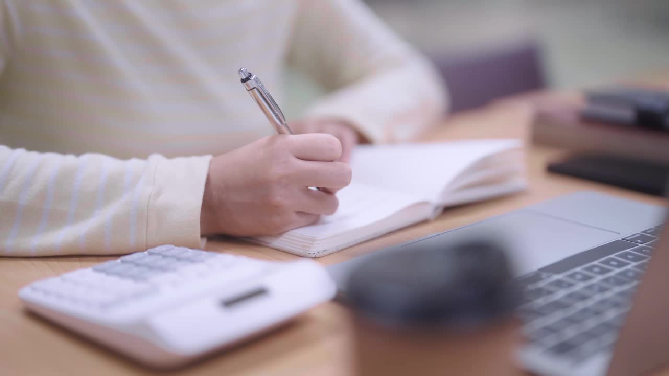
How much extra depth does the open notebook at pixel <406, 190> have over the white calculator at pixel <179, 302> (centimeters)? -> 21.9 cm.
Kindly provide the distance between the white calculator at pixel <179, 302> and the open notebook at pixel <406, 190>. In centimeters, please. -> 25.8 cm.
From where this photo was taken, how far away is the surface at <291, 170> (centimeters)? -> 57.5 cm.
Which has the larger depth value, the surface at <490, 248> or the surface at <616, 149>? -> The surface at <616, 149>.
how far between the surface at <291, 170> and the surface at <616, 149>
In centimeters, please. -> 34.1 cm.
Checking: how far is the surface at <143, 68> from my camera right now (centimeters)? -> 80.3 cm.
